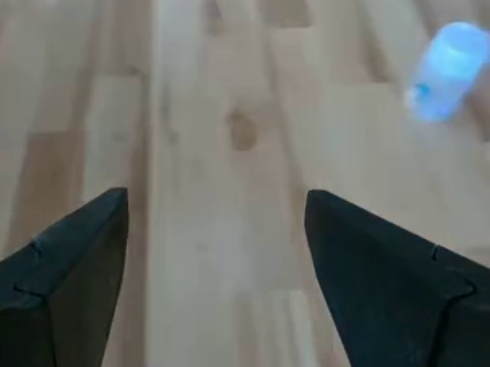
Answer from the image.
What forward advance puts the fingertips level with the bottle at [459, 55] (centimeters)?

Roughly 15.6 cm

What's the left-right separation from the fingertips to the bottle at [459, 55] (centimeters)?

14.9 cm to the right

